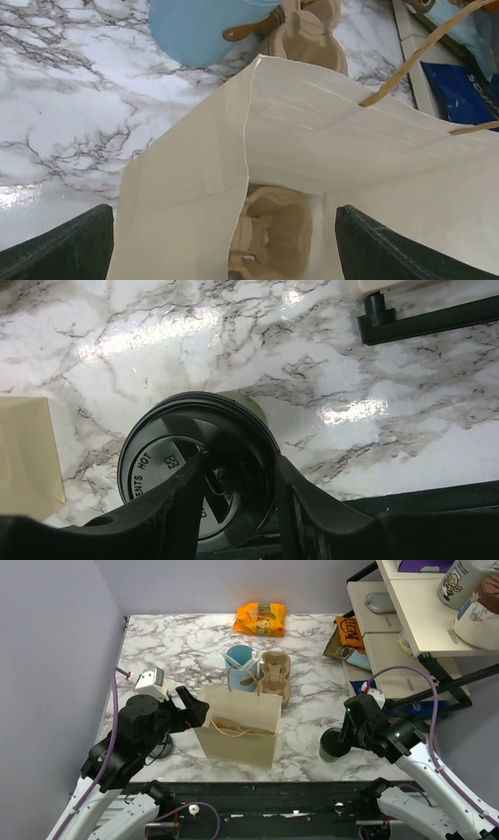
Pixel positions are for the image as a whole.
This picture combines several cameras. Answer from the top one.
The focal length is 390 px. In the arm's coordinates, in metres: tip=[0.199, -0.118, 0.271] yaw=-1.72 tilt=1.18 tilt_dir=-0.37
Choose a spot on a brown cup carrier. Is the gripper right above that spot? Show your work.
Brown cup carrier: pixel (268, 235)
Going straight down, the gripper lands at: (146, 234)
Gap right in the image ≈ 0.185 m
Gap up in the image ≈ 0.016 m
Image right, in the arm's axes = (cos(yaw), sin(yaw)) = (cos(-1.72), sin(-1.72)) = (-0.149, -0.989)
Image up, in the arm's axes = (-sin(yaw), cos(yaw)) = (0.989, -0.149)
Move = gap right × image right + gap up × image up = 0.185 × (-0.149, -0.989) + 0.016 × (0.989, -0.149) = (-0.012, -0.185) m
Target = tip + move = (0.199, -0.118) + (-0.012, -0.185) = (0.187, -0.303) m
Length of the move = √((-0.012)² + (-0.185)²) = 0.185 m
Lined up (within 0.02 m)? 0.185 ≥ 0.02, so no
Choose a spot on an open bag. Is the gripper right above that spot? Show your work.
Open bag: pixel (398, 162)
Going straight down, the gripper lands at: (146, 234)
Gap right in the image ≈ 0.177 m
Gap up in the image ≈ 0.058 m
Image right, in the arm's axes = (cos(yaw), sin(yaw)) = (cos(-1.72), sin(-1.72)) = (-0.149, -0.989)
Image up, in the arm's axes = (-sin(yaw), cos(yaw)) = (0.989, -0.149)
Move = gap right × image right + gap up × image up = 0.177 × (-0.149, -0.989) + 0.058 × (0.989, -0.149) = (0.031, -0.184) m
Target = tip + move = (0.199, -0.118) + (0.031, -0.184) = (0.230, -0.302) m
Length of the move = √(0.031² + (-0.184)²) = 0.187 m
Lined up (within 0.02 m)? 0.187 ≥ 0.02, so no
